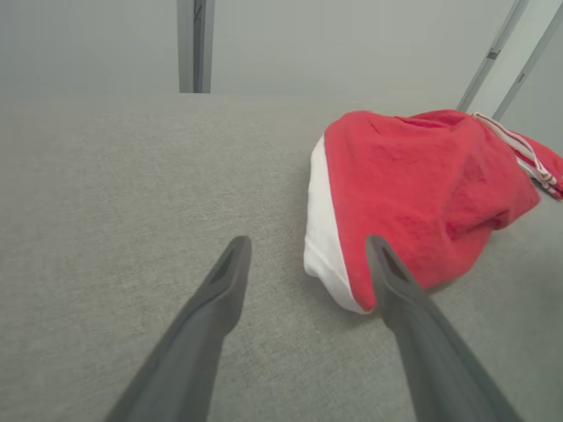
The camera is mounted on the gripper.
Input: Give me the range from the camera to the spot at pixel (92,400). Report lengths in centimeters.
Output: The camera is 11.3 cm from the spot at pixel (92,400).
Input: how far away is the spot at pixel (111,228) from the camera in this shot
Report lengths in centimeters.
Output: That's 16.9 cm.
Input: Work out whether the spot at pixel (311,364) or the spot at pixel (562,109) is the more distant one.
Output: The spot at pixel (562,109), I'd say.
